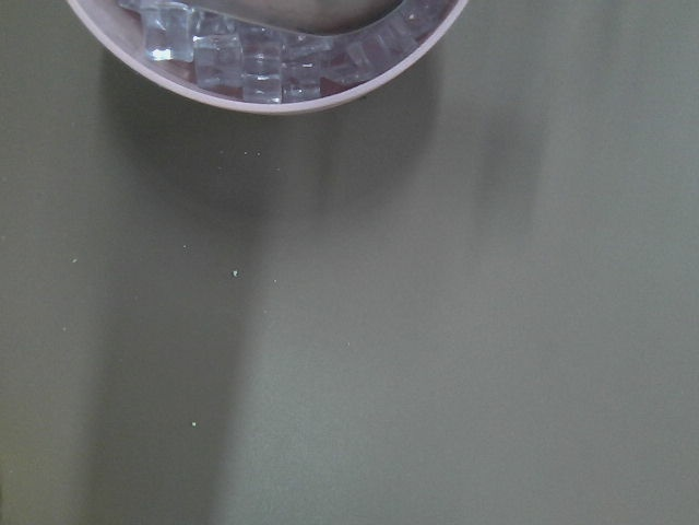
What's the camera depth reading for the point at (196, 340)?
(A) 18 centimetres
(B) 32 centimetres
(B) 32 centimetres

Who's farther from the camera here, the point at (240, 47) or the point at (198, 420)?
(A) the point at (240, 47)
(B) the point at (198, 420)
(B) the point at (198, 420)

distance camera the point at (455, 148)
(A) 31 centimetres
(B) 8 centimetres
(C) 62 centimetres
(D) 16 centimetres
(A) 31 centimetres

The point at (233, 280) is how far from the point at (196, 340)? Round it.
4 centimetres

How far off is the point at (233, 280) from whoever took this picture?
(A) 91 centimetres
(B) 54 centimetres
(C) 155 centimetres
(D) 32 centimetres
(D) 32 centimetres

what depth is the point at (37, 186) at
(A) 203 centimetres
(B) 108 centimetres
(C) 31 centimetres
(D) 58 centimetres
(C) 31 centimetres

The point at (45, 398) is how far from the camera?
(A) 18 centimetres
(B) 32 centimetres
(B) 32 centimetres

